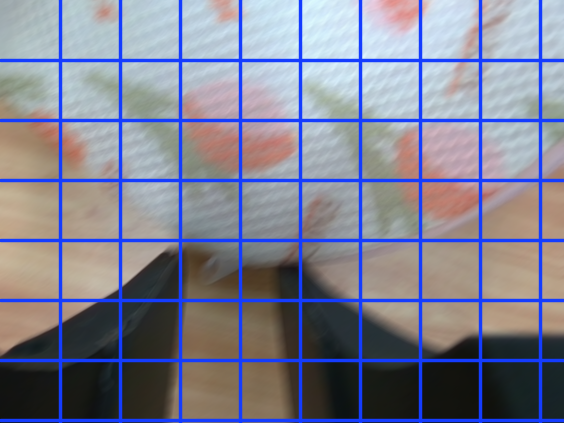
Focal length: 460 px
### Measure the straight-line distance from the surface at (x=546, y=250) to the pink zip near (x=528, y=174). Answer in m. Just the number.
0.061

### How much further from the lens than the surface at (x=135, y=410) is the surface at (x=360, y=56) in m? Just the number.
0.029

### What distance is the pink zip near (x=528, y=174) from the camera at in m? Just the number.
0.110

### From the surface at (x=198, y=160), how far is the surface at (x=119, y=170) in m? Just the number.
0.022

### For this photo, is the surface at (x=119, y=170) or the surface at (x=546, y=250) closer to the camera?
surface at (x=119, y=170)

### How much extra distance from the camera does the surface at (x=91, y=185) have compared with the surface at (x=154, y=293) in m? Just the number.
0.047

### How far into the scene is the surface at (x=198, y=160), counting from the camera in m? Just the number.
0.115

